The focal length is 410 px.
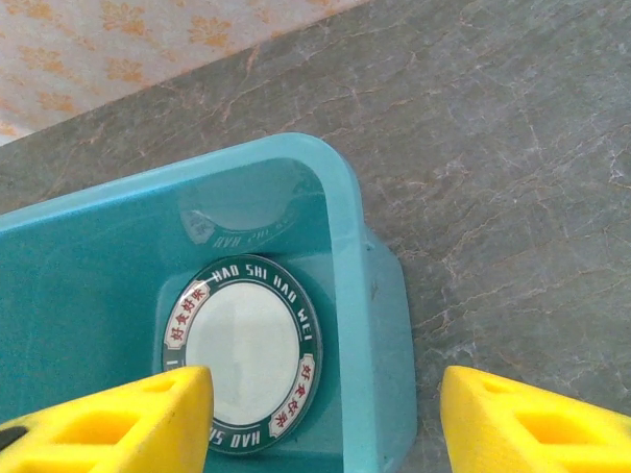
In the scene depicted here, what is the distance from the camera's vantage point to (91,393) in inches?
15.33

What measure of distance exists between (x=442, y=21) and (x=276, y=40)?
0.642 ft

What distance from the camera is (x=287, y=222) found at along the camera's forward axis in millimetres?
317

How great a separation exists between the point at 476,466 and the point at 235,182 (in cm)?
20.1

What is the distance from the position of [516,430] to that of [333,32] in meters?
0.465

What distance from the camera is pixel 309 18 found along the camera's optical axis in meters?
0.467

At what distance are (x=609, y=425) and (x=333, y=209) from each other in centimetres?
14.2

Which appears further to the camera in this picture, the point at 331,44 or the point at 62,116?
the point at 62,116

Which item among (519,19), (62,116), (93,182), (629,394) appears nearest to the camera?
(629,394)

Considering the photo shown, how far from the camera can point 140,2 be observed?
442 millimetres

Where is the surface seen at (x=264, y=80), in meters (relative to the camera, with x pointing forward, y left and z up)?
(0.479, 0.060, 0.184)

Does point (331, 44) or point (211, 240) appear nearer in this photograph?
point (211, 240)

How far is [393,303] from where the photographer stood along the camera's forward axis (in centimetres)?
30.3

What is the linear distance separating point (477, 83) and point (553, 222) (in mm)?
143

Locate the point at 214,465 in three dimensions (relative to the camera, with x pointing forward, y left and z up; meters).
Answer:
(0.365, 0.090, -0.204)

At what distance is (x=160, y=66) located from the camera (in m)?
0.538

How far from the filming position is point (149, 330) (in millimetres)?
455

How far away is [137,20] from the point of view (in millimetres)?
465

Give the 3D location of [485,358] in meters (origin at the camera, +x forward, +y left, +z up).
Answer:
(0.314, -0.132, -0.095)

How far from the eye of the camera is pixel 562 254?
0.305 m

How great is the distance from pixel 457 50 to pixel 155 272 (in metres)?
0.382

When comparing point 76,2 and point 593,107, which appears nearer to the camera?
point 593,107

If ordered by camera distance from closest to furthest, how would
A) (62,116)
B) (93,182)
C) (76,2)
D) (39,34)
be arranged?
1. (76,2)
2. (39,34)
3. (93,182)
4. (62,116)
